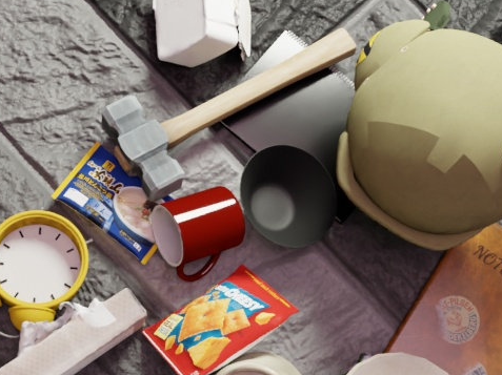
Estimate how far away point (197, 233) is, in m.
1.070
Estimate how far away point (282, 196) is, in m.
1.103
